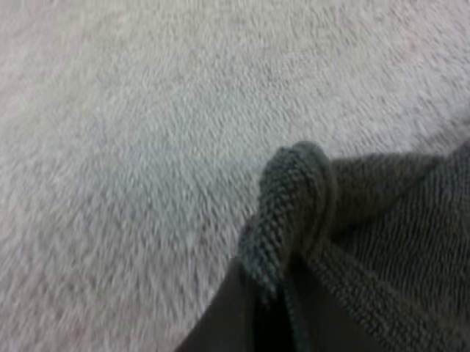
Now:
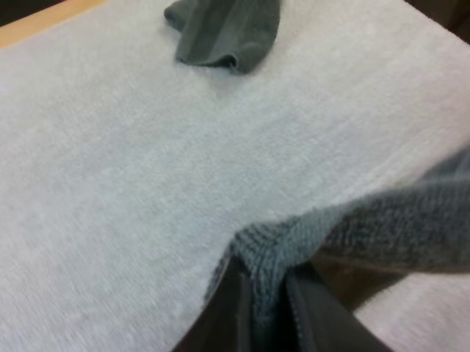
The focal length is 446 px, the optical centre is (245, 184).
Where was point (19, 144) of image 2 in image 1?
out of view
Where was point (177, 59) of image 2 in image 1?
out of view
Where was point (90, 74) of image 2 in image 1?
out of view
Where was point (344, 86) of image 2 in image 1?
out of view
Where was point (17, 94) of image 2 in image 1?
out of view
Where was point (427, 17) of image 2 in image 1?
out of view
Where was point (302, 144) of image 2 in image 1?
out of view
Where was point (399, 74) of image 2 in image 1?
out of view
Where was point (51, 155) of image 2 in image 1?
out of view
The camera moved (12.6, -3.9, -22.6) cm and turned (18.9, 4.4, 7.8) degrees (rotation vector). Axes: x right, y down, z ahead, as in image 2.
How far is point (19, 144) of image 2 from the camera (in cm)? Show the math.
Same point in image 1: out of view, so can't triangulate
Depth: about 46.5 cm
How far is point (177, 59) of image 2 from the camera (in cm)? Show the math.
Same point in image 1: out of view, so can't triangulate
Depth: about 53.5 cm
